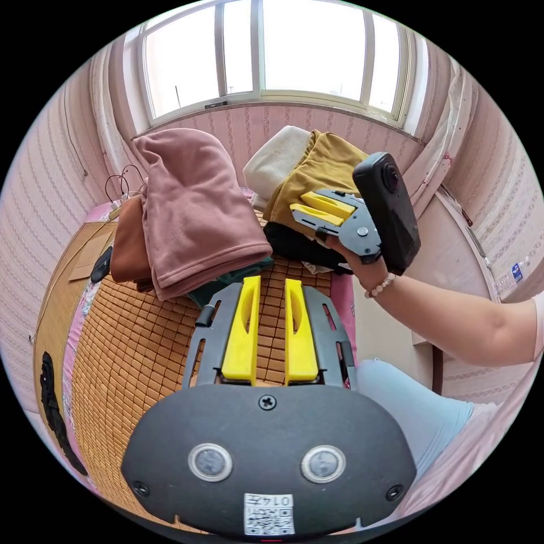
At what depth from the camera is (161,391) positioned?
0.193 meters

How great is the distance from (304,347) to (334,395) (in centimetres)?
2.8

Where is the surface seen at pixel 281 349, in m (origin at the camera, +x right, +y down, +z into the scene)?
(0.010, 0.119, 0.243)

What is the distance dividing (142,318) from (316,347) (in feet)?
1.199

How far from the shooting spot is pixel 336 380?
0.185 feet

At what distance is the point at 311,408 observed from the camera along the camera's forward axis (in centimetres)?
4.3

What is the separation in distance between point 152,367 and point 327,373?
0.322 metres

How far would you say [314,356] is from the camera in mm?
68

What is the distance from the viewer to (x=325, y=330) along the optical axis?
0.260ft

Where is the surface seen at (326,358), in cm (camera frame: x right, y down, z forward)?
(2.4, 3.8, 6.6)

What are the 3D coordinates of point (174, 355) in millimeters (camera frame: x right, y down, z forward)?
(-180, 141, 231)

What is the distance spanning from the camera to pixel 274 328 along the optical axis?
26.2cm

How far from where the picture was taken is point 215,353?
0.066 metres

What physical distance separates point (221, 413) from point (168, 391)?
0.901 ft

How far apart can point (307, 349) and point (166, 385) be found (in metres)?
0.289

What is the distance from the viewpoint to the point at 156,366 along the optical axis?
216mm

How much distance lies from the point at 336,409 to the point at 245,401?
3.2cm

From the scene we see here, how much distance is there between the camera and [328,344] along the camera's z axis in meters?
0.073
